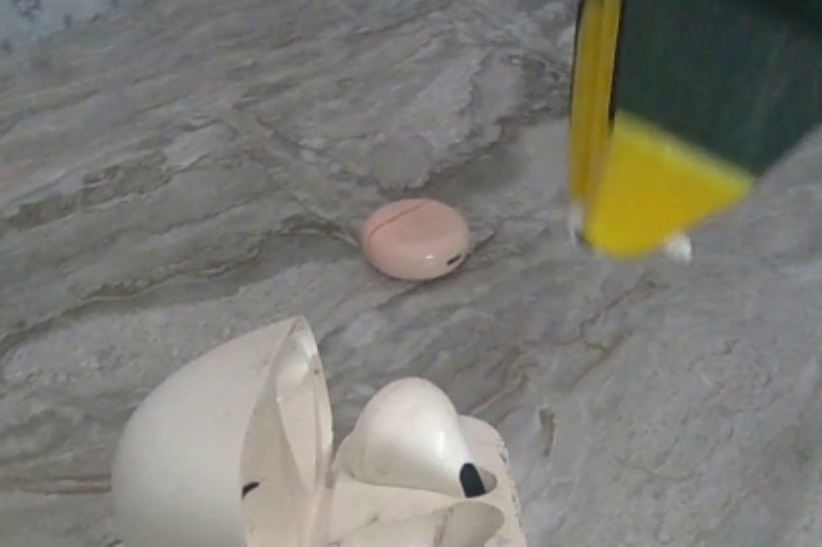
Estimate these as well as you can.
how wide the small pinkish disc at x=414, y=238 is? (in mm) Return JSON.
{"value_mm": 49}
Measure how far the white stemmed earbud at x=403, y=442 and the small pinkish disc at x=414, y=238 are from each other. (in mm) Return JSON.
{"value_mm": 278}
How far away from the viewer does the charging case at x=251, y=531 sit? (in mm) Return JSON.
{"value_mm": 65}
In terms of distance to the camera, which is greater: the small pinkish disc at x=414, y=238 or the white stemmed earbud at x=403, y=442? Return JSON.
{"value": "small pinkish disc"}
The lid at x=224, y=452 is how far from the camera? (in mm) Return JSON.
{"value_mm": 65}
